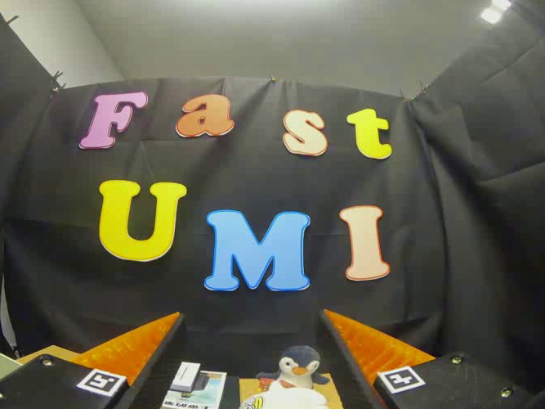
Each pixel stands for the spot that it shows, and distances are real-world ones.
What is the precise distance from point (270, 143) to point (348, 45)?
71.81 inches

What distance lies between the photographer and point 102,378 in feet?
0.189

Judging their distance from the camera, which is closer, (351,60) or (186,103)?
(186,103)

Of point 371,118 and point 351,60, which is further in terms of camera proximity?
point 351,60

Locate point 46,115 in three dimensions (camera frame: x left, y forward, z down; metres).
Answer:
(1.126, 0.922, -0.533)

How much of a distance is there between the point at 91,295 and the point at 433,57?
319.8 centimetres

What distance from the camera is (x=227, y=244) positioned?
87.9cm

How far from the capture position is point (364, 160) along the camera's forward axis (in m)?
1.054

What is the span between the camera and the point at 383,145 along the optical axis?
3.587 ft

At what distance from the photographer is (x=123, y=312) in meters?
0.752

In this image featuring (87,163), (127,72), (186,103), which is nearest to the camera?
(87,163)

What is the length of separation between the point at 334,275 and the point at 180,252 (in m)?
0.536

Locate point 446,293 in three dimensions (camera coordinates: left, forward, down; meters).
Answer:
(-0.682, 0.825, 0.383)

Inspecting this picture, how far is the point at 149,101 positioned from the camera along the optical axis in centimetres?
102.9

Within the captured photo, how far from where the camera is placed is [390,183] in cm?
101.3

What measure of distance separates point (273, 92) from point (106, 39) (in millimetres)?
2218

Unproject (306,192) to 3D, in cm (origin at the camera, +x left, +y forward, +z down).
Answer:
(-12.3, 97.3, -5.0)

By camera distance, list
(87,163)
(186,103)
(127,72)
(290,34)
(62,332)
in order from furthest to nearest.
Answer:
(127,72) > (290,34) > (186,103) > (87,163) > (62,332)

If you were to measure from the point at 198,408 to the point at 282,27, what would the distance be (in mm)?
2702

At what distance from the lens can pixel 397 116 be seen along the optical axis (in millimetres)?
1160

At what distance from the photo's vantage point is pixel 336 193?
38.86 inches

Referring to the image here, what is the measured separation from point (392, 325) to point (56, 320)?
1.286 metres

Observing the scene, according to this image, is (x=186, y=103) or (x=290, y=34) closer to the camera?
(x=186, y=103)
